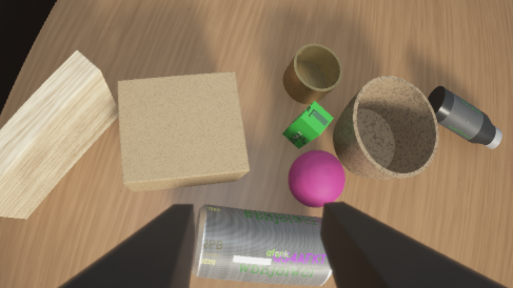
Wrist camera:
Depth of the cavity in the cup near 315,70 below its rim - 3.7 cm
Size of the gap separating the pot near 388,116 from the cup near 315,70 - 2.1 cm
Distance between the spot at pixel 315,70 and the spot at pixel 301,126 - 9.7 cm
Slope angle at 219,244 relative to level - 1°
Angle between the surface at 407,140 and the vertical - 10°
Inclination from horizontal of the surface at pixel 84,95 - 90°
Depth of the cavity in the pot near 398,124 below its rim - 6.8 cm
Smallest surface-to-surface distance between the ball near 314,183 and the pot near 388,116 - 1.1 cm
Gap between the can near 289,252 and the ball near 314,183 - 0.9 cm
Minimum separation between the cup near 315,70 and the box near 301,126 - 2.0 cm
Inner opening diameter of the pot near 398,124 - 9.6 cm
